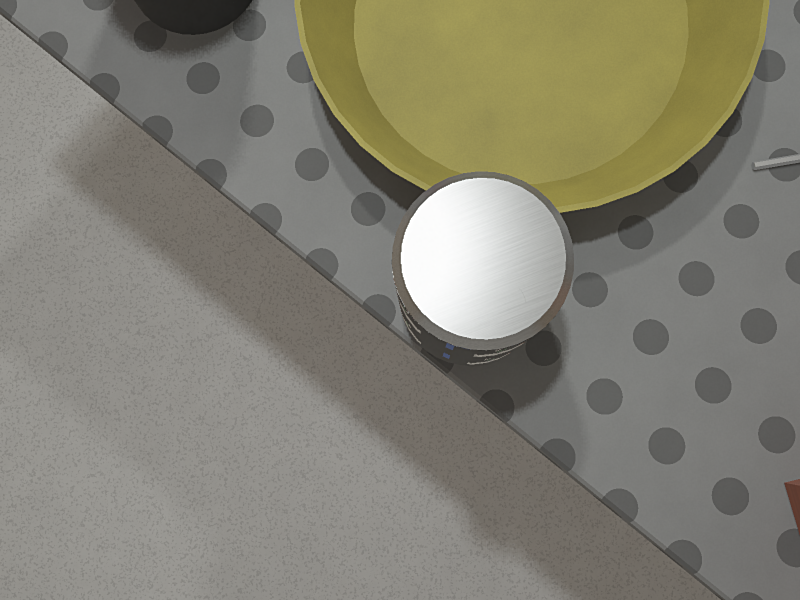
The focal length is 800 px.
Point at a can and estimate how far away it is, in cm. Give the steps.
Location: (480, 266)
Edges: (400, 304), (564, 223)
Span in pixels = sqrt((564 - 400)^2 + (304 - 223)^2) = 183 px
Actual span ≈ 7.4 cm
Depth = focal length * actual span / span in pixels = 800 * 7.4 / 183 = 32.3 cm
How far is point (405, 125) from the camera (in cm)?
44.2
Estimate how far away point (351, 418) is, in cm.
124.8
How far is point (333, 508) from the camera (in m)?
1.230
